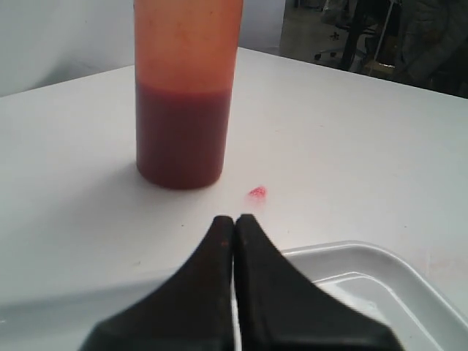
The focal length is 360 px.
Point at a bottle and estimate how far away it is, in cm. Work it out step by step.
Position in the image: (186, 96)
Endpoints: (136, 94), (231, 94)
Span in the image = 231 - 136 = 95 px
Real span ≈ 6.4 cm
Depth = focal length * real span / span in the image = 360 * 6.4 / 95 = 24.3 cm
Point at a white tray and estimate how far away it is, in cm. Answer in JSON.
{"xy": [380, 281], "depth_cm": 21.0}
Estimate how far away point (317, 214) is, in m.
0.26
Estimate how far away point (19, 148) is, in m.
0.30
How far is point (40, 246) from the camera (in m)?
0.21
